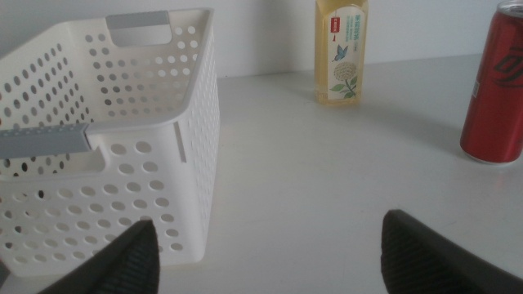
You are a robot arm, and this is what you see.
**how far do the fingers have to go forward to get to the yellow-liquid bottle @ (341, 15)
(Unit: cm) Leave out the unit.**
36.8

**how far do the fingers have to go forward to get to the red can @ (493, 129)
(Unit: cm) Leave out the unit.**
23.1

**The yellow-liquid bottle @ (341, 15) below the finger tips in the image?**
no

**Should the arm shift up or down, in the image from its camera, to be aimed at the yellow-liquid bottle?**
up

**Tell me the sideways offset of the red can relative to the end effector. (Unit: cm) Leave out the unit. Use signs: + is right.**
21.3

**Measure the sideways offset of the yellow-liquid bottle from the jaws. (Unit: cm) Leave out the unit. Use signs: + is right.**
9.2

